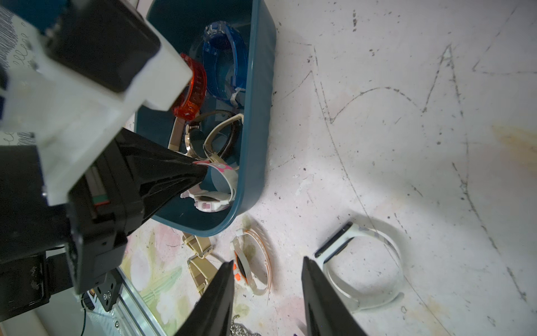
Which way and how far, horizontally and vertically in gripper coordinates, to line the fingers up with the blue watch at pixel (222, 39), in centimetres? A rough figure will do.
Left: 5 centimetres; up: 11 centimetres
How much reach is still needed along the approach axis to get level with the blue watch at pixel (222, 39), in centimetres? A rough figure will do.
19 centimetres
